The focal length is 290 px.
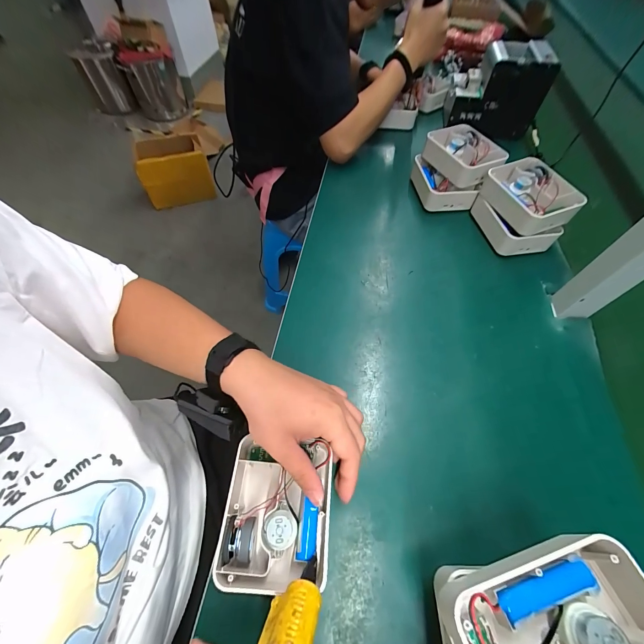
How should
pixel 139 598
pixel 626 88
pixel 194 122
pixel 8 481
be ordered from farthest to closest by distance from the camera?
pixel 194 122 > pixel 626 88 > pixel 139 598 > pixel 8 481

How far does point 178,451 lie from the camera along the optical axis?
42.6 centimetres

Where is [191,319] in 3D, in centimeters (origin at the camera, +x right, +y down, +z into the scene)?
(-15.7, -0.2, 35.2)

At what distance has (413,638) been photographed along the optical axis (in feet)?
0.86

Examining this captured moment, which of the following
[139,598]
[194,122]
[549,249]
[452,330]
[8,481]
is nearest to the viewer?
[8,481]

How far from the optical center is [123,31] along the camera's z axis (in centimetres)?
160.1

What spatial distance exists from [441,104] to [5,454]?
41.42 inches

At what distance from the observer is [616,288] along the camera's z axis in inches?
14.66

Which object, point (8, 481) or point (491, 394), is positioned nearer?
point (8, 481)

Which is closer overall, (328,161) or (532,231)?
(532,231)

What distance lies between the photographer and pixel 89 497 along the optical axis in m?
0.27

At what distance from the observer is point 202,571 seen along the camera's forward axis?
364 mm

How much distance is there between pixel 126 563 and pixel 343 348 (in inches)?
12.94

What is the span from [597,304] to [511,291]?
103 mm

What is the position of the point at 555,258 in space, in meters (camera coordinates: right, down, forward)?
(0.402, -0.110, 0.505)

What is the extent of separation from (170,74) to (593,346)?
7.189 ft

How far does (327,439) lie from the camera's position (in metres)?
0.28

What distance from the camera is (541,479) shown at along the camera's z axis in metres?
0.32

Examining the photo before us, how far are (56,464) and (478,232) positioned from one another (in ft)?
2.18

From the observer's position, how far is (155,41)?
5.092 ft

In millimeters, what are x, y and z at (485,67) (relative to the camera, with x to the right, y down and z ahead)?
(359, -561, 646)

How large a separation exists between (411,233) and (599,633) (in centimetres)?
52.5
